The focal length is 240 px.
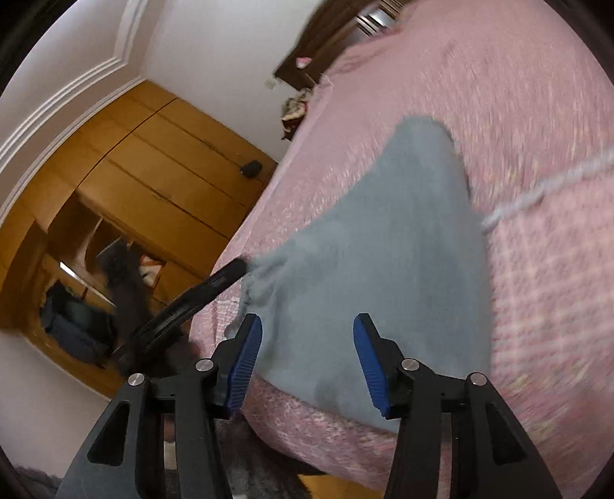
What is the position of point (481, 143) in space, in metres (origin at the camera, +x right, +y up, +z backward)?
(0.132, 0.082, -0.136)

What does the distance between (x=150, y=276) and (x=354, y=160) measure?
1936 millimetres

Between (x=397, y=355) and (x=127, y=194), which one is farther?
(x=127, y=194)

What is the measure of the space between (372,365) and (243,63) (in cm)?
279.5

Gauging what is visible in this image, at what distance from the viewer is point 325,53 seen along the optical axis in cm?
162.0

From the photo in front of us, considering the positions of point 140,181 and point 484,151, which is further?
point 140,181

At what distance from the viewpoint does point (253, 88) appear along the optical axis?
84.88 inches

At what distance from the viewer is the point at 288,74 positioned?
1.909m

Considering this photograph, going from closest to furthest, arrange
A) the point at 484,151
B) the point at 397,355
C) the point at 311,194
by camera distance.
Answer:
1. the point at 397,355
2. the point at 484,151
3. the point at 311,194

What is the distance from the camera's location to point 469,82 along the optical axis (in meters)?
0.177

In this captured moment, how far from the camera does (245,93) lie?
2.227m

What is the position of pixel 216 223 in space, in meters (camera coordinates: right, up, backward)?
(-0.835, 0.243, -2.119)

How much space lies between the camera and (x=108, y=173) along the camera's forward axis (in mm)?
1564

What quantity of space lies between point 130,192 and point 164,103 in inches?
54.11

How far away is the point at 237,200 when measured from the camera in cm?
235.4

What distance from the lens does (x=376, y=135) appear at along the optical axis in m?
0.312

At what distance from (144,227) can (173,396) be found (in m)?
2.081

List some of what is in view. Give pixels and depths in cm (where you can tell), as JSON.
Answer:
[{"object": "wooden wardrobe", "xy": [151, 159], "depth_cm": 188.4}, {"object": "pants", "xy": [385, 249]}]
